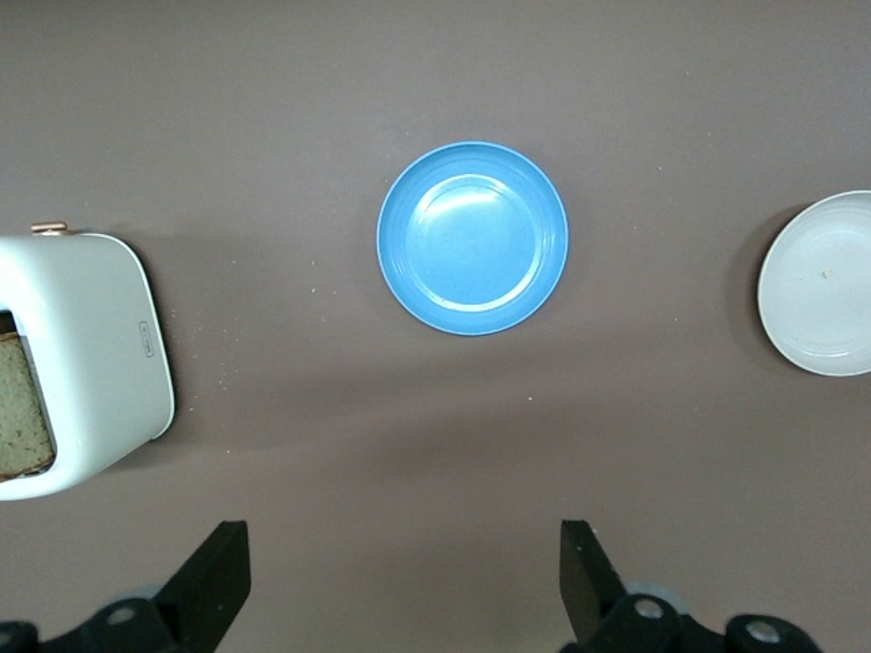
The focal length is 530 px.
Which direction in the camera image, right or left, would you advise sending the gripper so it ends up nearer the bread at pixel 25,441?
Left.

Turning the photo upside down by flipping it top to bottom, on which side would the bread at pixel 25,441 appear, right or left?
Left.

